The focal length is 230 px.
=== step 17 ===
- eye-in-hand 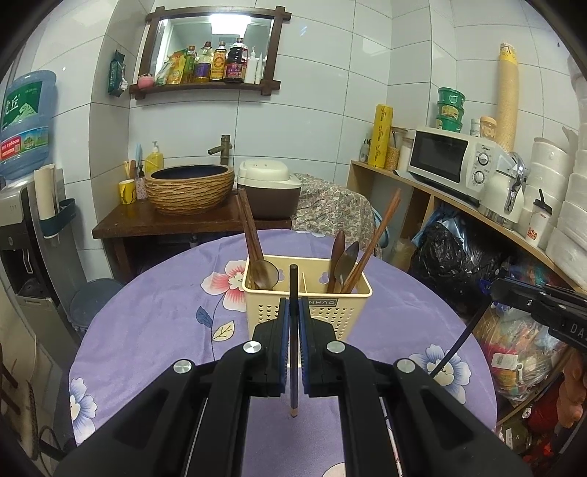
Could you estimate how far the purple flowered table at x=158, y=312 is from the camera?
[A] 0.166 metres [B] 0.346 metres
[B]
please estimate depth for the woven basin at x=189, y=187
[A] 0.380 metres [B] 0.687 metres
[B]
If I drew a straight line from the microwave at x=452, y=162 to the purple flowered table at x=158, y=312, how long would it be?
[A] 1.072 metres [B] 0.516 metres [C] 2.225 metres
[A]
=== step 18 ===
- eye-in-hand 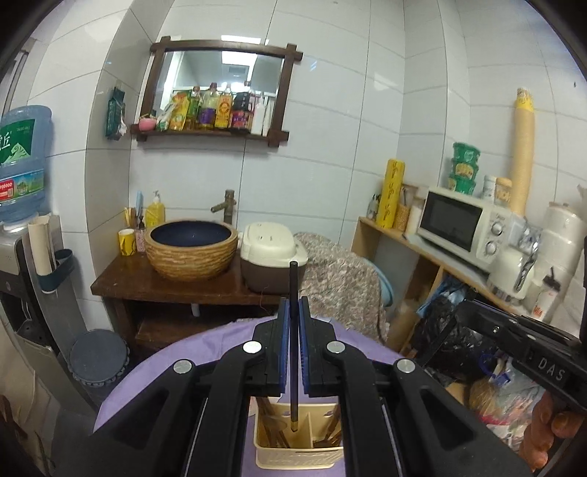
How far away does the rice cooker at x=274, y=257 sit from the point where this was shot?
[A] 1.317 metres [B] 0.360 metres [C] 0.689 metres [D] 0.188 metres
[C]
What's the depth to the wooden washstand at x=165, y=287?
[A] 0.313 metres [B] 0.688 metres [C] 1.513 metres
[B]
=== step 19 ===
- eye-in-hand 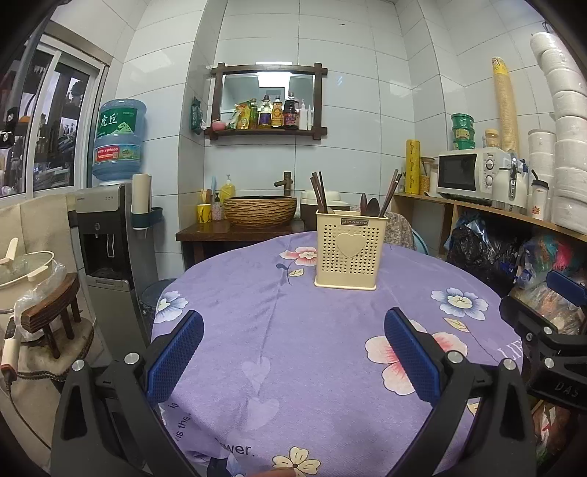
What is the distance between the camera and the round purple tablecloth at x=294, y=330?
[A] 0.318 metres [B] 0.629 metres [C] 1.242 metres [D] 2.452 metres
[A]
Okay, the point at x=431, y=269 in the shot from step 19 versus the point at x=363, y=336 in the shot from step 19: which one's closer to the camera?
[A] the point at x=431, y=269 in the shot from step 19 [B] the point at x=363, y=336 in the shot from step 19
[B]
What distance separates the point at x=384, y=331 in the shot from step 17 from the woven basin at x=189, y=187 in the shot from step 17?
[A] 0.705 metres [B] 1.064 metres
[A]
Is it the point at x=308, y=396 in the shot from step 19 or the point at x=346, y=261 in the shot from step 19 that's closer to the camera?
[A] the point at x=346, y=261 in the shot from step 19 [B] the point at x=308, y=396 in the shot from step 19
[B]
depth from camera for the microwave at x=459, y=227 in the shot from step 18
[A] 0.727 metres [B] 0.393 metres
[A]
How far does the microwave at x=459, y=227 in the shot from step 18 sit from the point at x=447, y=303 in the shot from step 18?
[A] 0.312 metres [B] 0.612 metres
[A]
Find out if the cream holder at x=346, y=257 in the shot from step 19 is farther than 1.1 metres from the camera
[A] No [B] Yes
[A]
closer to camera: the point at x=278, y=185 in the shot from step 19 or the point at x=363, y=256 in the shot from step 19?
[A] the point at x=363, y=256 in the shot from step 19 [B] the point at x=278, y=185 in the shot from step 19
[A]
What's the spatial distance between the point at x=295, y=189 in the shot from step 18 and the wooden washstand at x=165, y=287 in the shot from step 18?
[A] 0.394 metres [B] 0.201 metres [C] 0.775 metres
[C]
